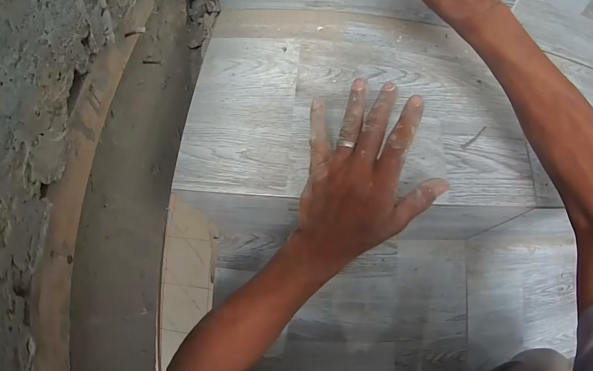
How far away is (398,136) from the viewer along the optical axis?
236 mm

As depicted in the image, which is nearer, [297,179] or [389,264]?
[297,179]

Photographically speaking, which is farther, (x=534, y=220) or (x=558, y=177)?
(x=534, y=220)

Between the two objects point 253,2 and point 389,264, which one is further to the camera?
point 389,264

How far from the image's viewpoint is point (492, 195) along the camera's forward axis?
29.7cm

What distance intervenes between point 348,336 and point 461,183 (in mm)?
281

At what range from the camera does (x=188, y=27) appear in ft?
1.312

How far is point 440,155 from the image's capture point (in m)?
0.312

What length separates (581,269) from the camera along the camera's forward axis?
0.617ft

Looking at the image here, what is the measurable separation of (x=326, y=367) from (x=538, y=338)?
1.311 ft

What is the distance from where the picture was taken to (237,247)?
0.489 metres

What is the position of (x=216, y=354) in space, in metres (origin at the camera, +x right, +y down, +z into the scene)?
(-0.083, 0.170, 0.283)

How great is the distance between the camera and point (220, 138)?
0.322 meters

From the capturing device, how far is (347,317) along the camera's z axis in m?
0.444

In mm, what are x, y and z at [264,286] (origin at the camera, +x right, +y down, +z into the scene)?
(-31, 95, 289)

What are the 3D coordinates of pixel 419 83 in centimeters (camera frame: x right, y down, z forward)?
(14.3, -11.9, 34.2)

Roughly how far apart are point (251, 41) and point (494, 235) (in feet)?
1.631

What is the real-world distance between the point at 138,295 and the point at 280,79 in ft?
0.940

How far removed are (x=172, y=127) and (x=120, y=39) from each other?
7.67 inches

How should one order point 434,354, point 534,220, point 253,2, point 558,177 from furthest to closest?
point 534,220 → point 434,354 → point 253,2 → point 558,177

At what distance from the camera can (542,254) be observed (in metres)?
0.464

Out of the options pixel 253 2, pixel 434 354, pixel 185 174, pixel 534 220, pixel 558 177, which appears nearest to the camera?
pixel 558 177

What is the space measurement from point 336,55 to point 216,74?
0.144 meters
